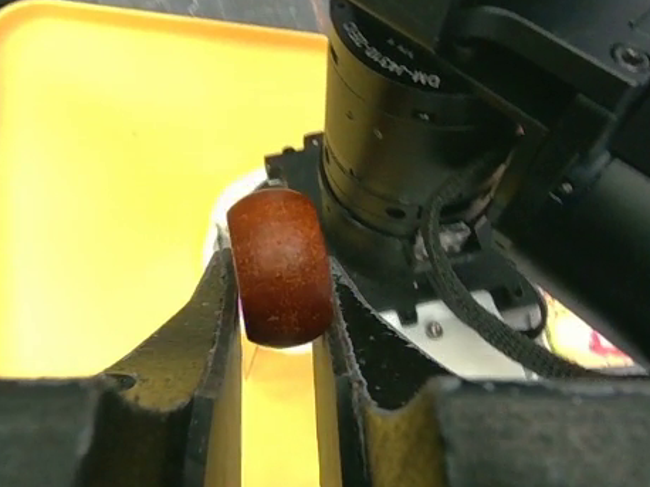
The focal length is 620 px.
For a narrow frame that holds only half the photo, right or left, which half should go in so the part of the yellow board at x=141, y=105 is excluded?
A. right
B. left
A

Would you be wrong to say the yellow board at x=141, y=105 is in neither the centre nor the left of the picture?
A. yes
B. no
A

